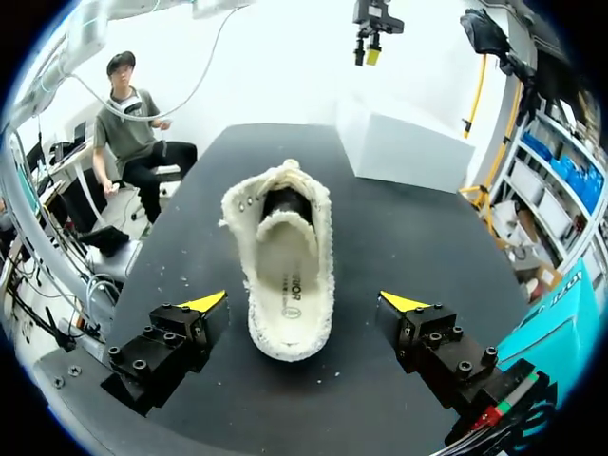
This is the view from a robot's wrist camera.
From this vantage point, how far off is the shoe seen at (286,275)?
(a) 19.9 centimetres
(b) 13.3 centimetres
(a) 19.9 centimetres
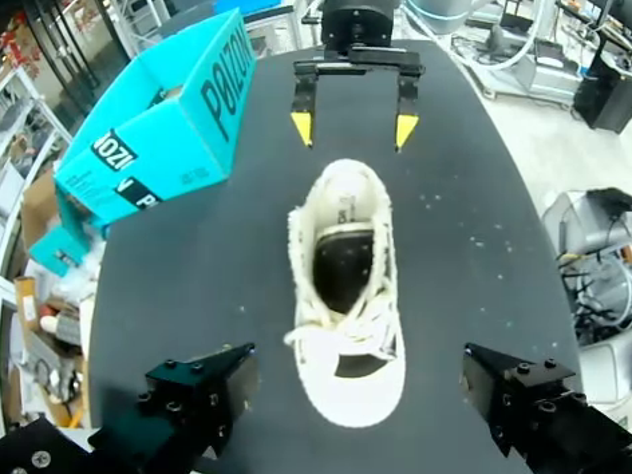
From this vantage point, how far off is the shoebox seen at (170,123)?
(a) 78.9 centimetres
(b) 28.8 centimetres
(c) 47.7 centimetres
(b) 28.8 centimetres
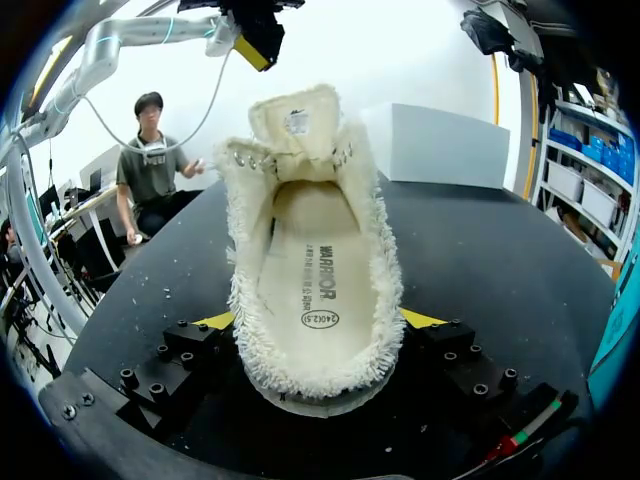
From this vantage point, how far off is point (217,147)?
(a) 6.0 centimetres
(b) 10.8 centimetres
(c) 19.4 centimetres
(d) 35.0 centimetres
(b) 10.8 centimetres
